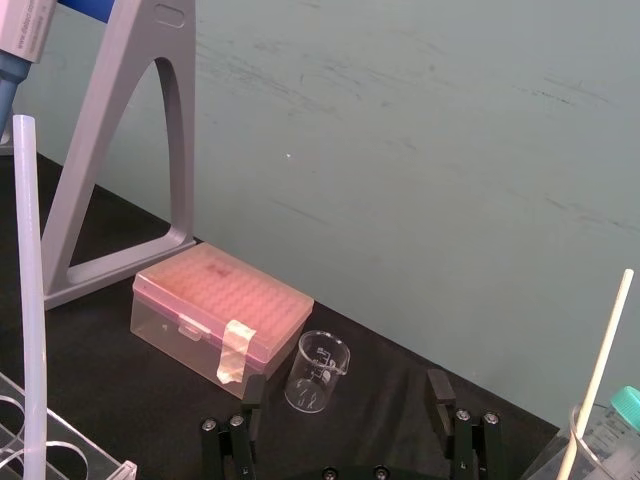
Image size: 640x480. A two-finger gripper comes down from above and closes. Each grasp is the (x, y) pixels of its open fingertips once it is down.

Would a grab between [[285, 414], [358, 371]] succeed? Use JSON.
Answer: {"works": true}

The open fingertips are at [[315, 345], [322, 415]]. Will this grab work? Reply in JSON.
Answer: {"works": true}

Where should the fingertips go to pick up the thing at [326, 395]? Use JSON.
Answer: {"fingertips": [[284, 409], [351, 365]]}

